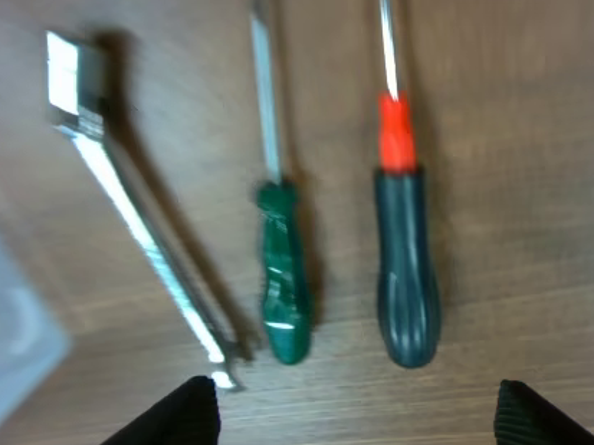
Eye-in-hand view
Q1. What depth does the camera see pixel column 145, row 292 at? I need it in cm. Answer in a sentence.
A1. The camera sees pixel column 145, row 292 at a depth of 20.9 centimetres.

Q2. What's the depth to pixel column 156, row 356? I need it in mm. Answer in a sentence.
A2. Along the camera's viewing axis, pixel column 156, row 356 is 222 millimetres out.

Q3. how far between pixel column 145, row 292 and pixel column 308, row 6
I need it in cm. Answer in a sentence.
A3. In the real scene, pixel column 145, row 292 and pixel column 308, row 6 are separated by 13.4 centimetres, point to point.

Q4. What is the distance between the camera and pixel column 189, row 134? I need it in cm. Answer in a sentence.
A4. Along the camera's viewing axis, pixel column 189, row 134 is 17.7 centimetres out.

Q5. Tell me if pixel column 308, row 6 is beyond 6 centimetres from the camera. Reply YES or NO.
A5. YES

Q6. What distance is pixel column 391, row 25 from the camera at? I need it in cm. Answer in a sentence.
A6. Along the camera's viewing axis, pixel column 391, row 25 is 14.5 centimetres out.

